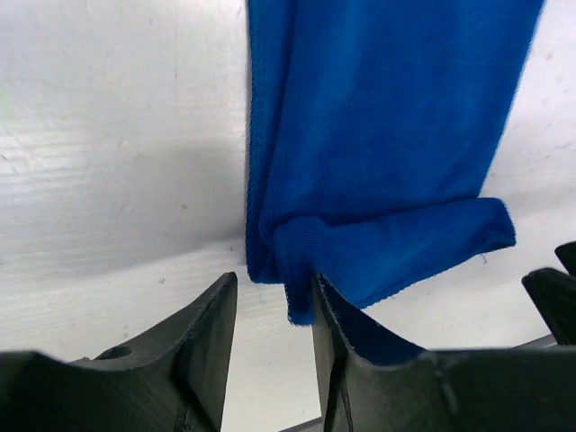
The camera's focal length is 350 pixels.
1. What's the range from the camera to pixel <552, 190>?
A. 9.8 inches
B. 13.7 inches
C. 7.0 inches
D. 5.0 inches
A. 9.8 inches
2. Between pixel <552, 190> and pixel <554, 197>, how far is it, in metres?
0.009 metres
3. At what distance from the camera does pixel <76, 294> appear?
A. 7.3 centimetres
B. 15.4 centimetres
B. 15.4 centimetres
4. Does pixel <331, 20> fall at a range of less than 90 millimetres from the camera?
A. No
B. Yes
A. No
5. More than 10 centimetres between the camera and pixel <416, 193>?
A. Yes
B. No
A. Yes
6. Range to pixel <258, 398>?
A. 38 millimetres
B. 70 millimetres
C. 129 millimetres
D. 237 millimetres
D. 237 millimetres
